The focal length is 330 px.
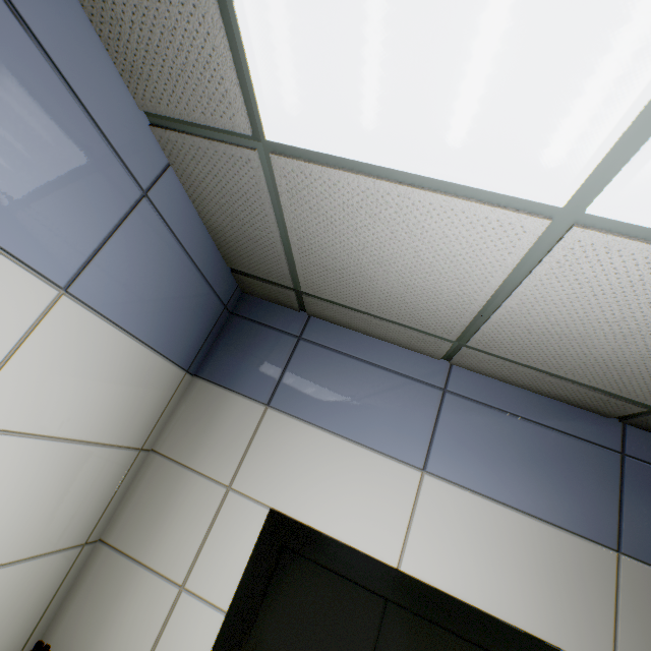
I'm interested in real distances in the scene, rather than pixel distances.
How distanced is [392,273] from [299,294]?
0.77 meters

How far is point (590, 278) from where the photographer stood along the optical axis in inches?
43.0

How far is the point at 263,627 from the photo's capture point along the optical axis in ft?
5.53

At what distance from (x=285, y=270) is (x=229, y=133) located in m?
0.80

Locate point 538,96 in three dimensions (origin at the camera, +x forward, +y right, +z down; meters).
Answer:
(0.72, 0.47, -0.51)

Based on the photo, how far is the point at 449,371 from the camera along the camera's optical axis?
2084 millimetres

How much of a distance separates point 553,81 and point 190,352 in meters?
2.02

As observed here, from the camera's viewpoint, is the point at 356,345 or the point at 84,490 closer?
the point at 84,490

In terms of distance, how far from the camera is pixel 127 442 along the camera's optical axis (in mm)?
1765

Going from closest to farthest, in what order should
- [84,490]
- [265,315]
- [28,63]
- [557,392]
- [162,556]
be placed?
[28,63] → [84,490] → [162,556] → [557,392] → [265,315]

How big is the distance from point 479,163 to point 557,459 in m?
1.77

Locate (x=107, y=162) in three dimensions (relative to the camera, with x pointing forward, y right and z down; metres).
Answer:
(1.17, -0.78, -0.58)

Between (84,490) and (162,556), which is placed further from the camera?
(162,556)

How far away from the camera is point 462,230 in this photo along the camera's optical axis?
1.12m

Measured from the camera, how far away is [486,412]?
1.97 m

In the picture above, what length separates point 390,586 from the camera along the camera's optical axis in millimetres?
1616

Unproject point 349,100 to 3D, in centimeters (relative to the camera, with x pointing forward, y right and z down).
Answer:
(89, 7, -61)

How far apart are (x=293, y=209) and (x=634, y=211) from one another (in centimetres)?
109

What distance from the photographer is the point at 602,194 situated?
33.3 inches

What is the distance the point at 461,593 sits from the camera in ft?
5.30

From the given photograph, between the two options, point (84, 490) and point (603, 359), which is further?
point (84, 490)

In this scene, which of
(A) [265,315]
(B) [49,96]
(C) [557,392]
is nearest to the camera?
(B) [49,96]

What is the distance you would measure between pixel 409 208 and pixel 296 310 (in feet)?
4.36
